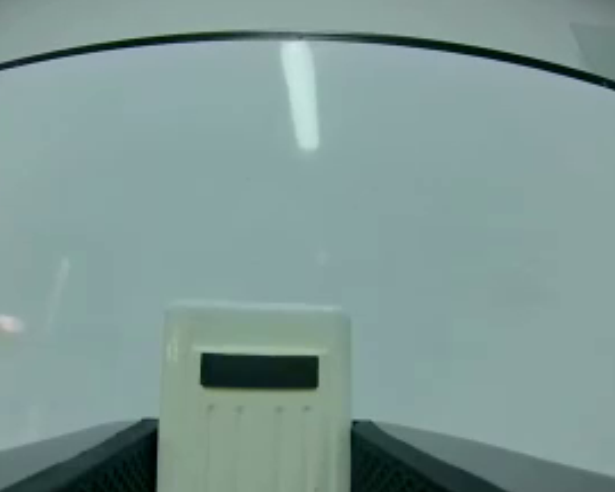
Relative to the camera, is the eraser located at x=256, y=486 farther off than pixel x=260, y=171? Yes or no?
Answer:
no
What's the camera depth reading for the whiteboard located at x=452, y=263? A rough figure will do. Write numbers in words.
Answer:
fourteen inches
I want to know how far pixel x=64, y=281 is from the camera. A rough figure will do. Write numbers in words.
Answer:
fourteen inches
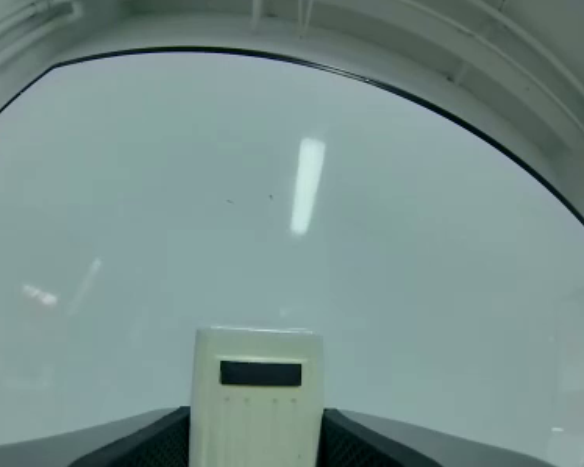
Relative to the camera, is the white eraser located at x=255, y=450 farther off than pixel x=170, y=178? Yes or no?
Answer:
no
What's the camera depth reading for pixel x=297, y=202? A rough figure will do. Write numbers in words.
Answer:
six inches
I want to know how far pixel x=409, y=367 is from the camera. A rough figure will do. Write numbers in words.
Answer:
four inches
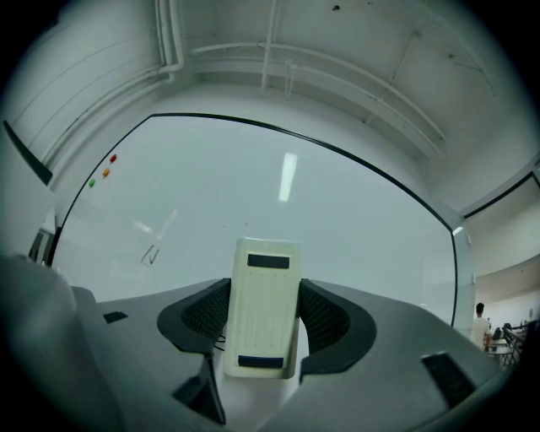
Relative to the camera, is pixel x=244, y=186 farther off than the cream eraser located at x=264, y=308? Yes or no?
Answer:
yes
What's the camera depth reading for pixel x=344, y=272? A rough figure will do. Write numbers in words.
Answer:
six inches
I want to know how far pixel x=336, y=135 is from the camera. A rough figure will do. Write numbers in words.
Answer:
thirty-nine inches
